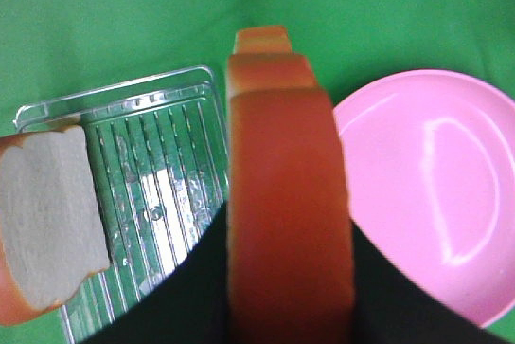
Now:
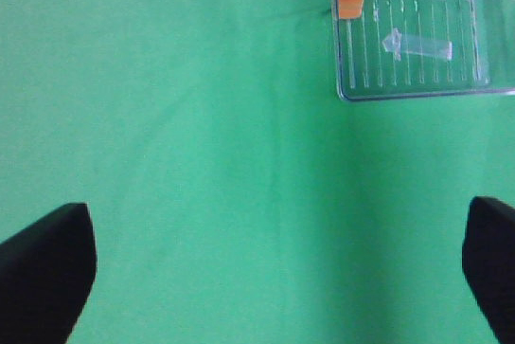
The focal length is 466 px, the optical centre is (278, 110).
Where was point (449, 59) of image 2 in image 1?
hidden
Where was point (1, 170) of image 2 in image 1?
out of view
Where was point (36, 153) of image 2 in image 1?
out of view
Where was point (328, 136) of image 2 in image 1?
out of view
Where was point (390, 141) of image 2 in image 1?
out of view
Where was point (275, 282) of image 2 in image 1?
out of view
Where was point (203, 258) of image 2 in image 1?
out of view
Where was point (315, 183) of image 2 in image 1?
out of view
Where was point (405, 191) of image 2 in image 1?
out of view
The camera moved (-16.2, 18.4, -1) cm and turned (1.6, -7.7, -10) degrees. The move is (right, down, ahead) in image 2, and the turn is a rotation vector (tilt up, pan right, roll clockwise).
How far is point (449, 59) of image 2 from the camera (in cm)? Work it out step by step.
Same point in image 1: hidden, so can't triangulate
Estimated depth ≈ 37.8 cm
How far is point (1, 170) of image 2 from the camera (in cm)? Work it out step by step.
Same point in image 1: out of view, so can't triangulate
Estimated depth ≈ 38.0 cm
